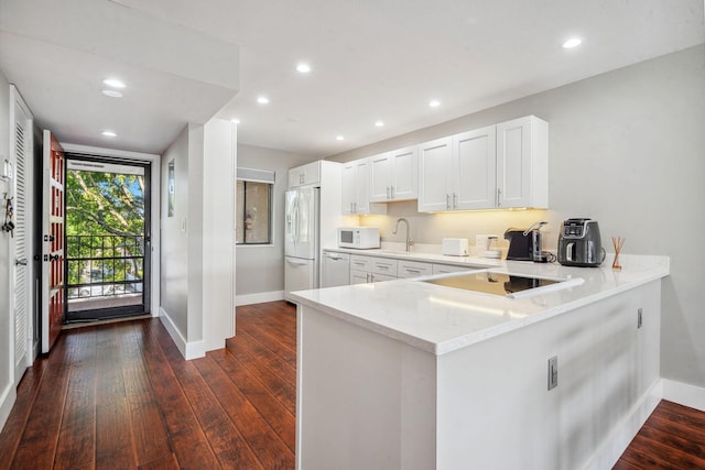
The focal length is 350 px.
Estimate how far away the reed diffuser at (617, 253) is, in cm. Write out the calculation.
Opposite edges: (618, 236), (618, 269)
Actual size ~ 25.2 cm
Apparent size = 269 - 236 = 33 px
Distance from the camera = focal length * actual size / apparent size = 350 * 25.2 / 33 = 267.3 cm
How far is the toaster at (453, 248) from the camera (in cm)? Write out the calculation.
Opposite edges: (441, 246), (469, 247)
Actual size ~ 28.9 cm
Apparent size = sqrt((469 - 441)**2 + (247 - 246)**2) = 28 px
Distance from the camera = focal length * actual size / apparent size = 350 * 28.9 / 28 = 361.2 cm
